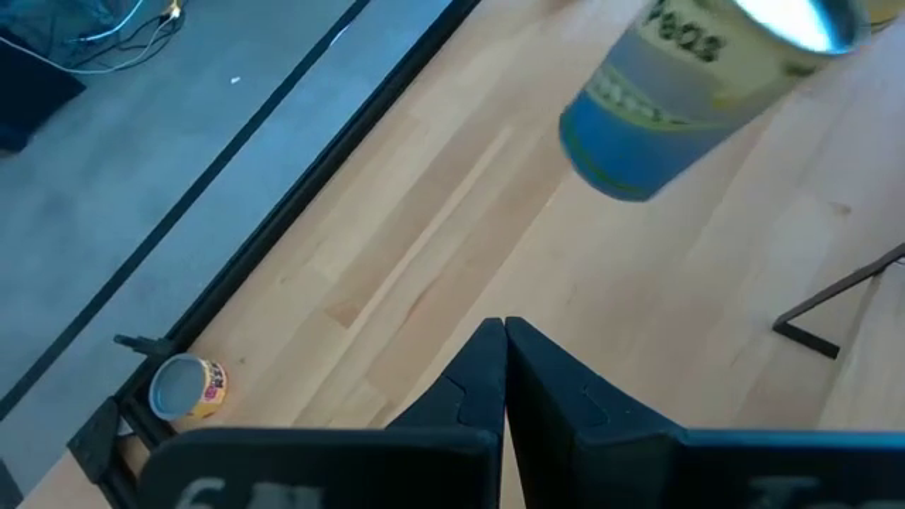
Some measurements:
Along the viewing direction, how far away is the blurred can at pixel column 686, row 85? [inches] Somewhere near 6.6 inches.
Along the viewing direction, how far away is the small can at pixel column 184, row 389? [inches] Somewhere near 17.9 inches.
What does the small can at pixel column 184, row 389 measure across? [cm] Around 7.4 centimeters across.
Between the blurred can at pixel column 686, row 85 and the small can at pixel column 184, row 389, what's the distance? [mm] Straight line: 498 millimeters.
